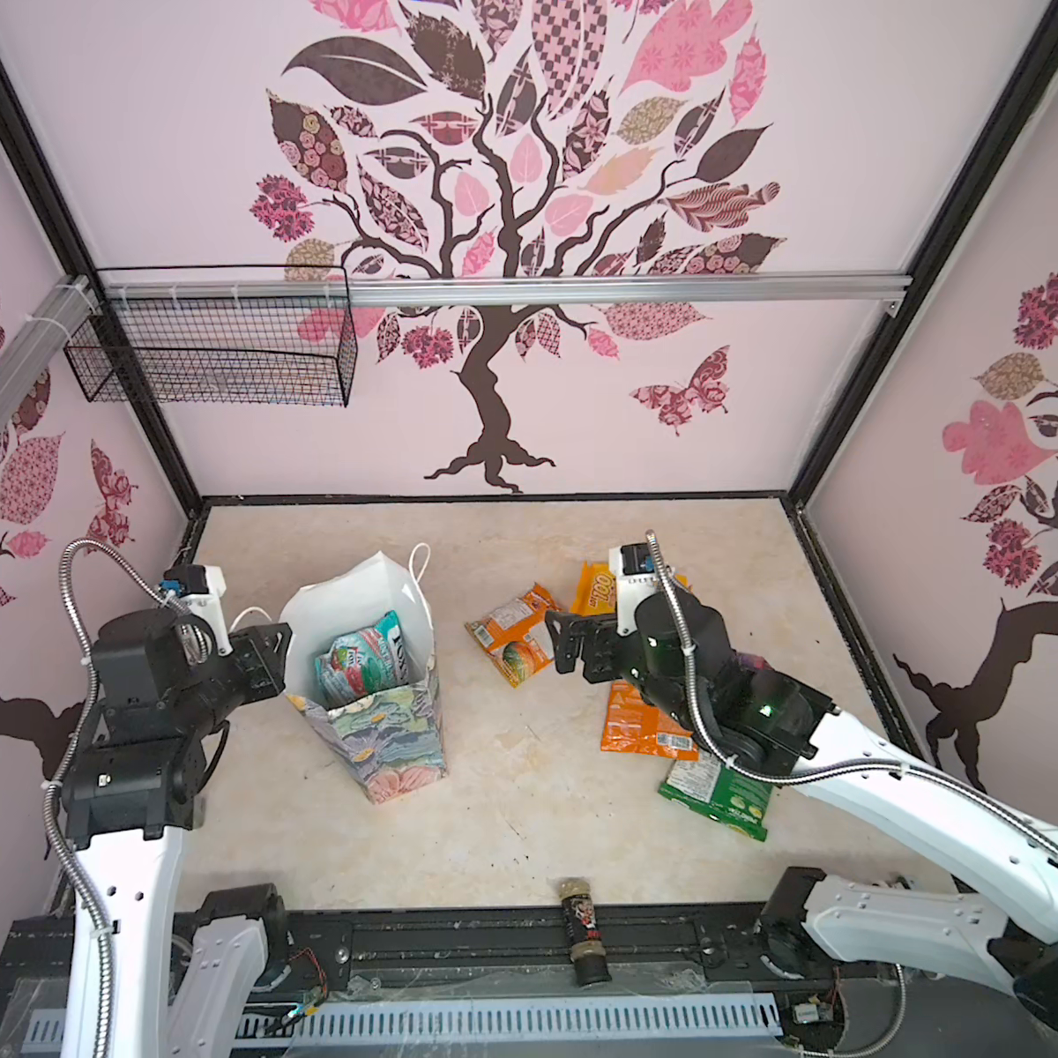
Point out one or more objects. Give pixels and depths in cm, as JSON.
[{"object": "teal snack bag", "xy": [375, 662], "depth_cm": 88.9}, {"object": "small brown black bottle", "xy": [576, 894], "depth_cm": 76.7}, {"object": "black wire basket", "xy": [169, 331], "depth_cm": 95.6}]
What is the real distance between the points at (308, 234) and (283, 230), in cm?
3.3
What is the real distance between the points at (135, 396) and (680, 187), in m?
0.867
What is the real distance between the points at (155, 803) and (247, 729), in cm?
50.5
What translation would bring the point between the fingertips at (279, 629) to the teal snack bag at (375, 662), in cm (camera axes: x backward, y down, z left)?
-18.1, 6.6, -7.9
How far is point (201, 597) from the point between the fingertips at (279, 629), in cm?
11.8
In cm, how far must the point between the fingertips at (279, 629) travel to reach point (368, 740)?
16.7
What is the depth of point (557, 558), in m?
1.147
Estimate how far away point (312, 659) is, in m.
0.832
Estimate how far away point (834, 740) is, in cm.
49.5
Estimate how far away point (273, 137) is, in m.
0.797
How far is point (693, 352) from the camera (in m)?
1.062
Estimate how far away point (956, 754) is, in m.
0.906
